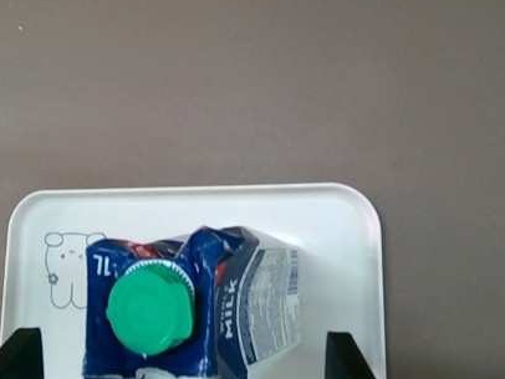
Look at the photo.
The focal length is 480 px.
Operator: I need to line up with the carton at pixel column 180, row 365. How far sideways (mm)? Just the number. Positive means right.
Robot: -3
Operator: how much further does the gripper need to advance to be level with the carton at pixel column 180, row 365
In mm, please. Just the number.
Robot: 5
